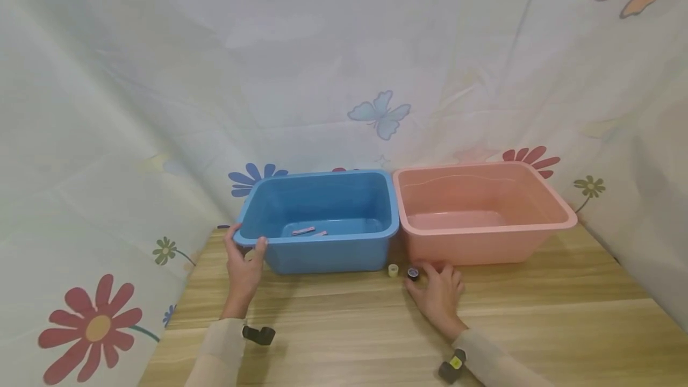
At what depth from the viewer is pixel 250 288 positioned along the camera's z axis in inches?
18.84

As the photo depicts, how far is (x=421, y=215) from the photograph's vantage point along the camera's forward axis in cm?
74.3

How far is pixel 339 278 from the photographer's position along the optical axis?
0.626m

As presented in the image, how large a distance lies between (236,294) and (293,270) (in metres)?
0.163

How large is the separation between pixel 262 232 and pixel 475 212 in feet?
1.827

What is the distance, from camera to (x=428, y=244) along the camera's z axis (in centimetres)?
56.3

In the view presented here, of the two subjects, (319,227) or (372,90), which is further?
(319,227)

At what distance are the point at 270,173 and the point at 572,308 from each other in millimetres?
711

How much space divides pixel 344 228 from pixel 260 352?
0.369m

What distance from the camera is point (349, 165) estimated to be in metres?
0.637

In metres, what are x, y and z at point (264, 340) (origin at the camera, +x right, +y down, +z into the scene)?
(-0.147, 0.277, 0.452)

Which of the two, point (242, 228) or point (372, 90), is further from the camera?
point (242, 228)

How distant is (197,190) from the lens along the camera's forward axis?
65.4cm

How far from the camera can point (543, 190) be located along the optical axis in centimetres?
56.0

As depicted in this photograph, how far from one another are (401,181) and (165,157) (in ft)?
1.786

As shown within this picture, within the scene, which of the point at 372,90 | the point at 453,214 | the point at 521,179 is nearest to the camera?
the point at 372,90

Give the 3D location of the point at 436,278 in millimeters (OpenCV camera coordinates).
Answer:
(171, 185, 524)

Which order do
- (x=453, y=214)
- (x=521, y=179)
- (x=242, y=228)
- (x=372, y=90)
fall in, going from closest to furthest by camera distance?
(x=372, y=90), (x=242, y=228), (x=521, y=179), (x=453, y=214)

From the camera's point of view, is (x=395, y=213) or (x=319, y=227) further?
(x=319, y=227)

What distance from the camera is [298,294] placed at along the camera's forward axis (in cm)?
60.0

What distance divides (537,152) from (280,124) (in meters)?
0.585

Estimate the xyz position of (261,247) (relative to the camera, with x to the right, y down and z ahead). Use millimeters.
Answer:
(-163, 107, 483)

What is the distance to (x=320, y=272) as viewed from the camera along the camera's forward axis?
0.632 m
